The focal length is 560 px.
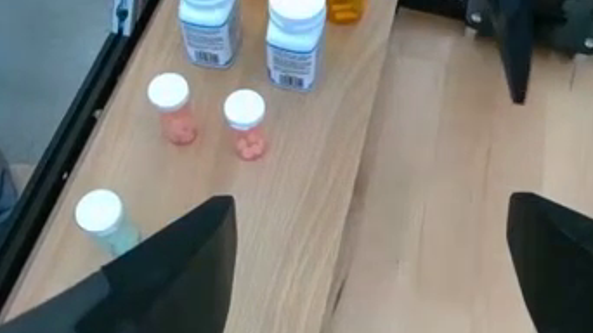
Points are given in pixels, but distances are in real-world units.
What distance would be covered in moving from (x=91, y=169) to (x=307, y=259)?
17.2cm

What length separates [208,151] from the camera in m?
0.422

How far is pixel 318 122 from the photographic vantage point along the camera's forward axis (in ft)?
1.419

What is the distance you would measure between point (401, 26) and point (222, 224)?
472mm

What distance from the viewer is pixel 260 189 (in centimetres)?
41.0

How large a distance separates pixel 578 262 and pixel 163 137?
0.375 metres

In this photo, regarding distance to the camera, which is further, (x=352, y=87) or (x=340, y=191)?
(x=352, y=87)

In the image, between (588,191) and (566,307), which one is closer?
(566,307)

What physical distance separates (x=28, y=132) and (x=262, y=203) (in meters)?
1.181

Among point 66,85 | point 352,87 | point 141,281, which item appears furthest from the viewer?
point 66,85

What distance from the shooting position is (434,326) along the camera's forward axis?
0.414 m

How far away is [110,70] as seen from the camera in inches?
19.42

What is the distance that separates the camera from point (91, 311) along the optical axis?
0.210 ft

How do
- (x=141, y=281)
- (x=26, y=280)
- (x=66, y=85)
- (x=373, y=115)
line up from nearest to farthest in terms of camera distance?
(x=141, y=281)
(x=26, y=280)
(x=373, y=115)
(x=66, y=85)

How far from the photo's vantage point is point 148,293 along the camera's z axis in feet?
0.223

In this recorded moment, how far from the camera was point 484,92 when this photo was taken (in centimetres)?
49.7

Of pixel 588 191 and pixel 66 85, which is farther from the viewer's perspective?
pixel 66 85

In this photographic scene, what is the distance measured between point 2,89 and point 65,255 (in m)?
1.235

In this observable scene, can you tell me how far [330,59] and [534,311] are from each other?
37.8 cm

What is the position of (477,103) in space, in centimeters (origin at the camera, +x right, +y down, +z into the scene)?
(16.3, -5.7, 49.1)

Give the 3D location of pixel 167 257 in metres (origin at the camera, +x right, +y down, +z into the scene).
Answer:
(-0.017, 0.012, 0.078)

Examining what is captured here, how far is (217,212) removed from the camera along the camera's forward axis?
0.095 metres

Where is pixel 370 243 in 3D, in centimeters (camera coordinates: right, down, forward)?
(5.8, 5.9, 44.0)
